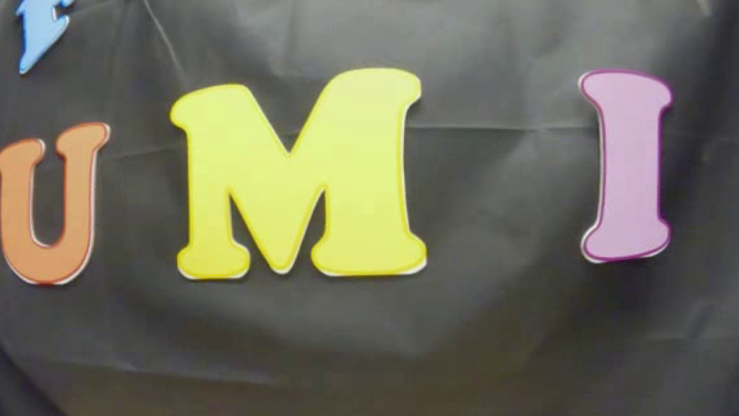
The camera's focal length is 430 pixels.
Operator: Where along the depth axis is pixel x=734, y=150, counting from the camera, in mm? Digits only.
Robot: 513
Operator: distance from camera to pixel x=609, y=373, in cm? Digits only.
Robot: 55.6
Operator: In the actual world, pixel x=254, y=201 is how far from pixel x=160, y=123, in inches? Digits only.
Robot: 9.0
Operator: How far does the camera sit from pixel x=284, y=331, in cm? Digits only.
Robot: 58.0
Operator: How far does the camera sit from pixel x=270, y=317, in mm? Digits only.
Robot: 583
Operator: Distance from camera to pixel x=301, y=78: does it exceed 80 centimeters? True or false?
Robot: False.
